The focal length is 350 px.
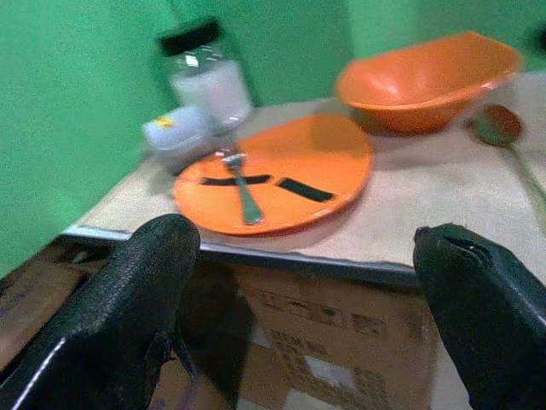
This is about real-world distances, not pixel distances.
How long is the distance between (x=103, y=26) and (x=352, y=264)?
44.8 centimetres

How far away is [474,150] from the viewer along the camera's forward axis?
325 mm

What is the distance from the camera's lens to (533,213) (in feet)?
0.816

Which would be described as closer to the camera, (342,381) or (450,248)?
(450,248)

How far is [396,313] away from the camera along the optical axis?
44.7 centimetres

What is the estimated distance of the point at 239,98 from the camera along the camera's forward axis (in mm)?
514

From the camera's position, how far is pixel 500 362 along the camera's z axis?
0.065m

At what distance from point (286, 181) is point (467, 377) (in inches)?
11.92

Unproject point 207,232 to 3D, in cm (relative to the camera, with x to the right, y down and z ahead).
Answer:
(-6.7, 2.5, 33.9)

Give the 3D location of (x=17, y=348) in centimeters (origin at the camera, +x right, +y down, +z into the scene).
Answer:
(-38.4, 20.8, 51.0)

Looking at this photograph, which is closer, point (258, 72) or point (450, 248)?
point (450, 248)

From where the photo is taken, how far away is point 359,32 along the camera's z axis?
45.2cm

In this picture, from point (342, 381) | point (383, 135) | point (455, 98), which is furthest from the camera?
point (342, 381)

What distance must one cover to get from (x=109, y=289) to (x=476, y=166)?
0.328m

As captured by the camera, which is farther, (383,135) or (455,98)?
(383,135)

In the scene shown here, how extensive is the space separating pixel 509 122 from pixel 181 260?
36.1 centimetres

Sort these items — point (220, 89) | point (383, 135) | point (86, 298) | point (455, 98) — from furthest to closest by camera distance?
1. point (220, 89)
2. point (383, 135)
3. point (455, 98)
4. point (86, 298)

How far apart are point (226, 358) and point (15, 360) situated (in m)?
0.453

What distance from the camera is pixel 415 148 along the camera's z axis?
35.6 centimetres

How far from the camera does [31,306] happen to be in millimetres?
557

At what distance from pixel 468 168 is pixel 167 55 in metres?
0.405

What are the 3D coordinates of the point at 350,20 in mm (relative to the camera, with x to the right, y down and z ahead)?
(97, -245, 448)

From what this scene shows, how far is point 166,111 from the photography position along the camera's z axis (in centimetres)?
53.5
